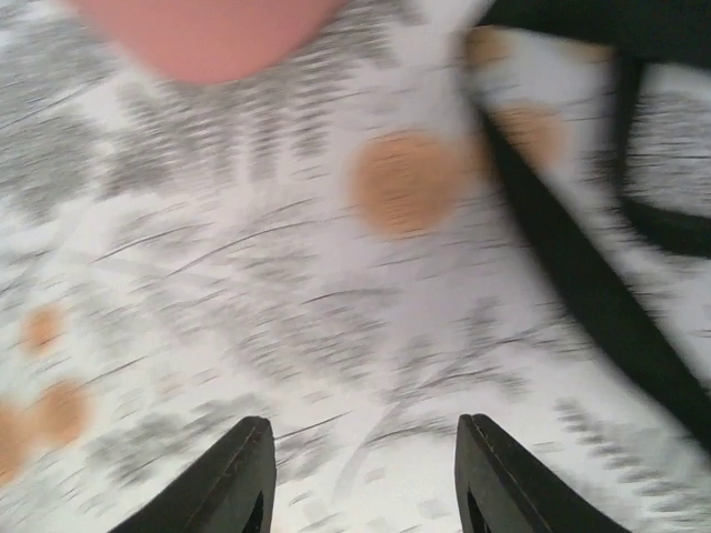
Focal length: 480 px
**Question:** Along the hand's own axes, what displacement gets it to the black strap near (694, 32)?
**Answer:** 0.10 m to the right, 0.08 m up, 0.09 m forward

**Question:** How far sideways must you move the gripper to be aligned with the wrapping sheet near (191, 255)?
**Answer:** 0.08 m to the left

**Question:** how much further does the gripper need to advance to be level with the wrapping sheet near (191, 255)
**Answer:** 0.11 m

